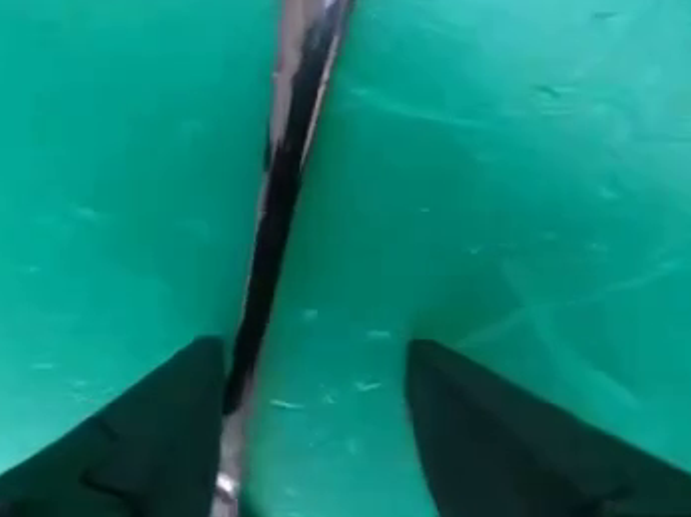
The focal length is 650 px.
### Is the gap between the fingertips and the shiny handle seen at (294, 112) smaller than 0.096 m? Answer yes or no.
yes

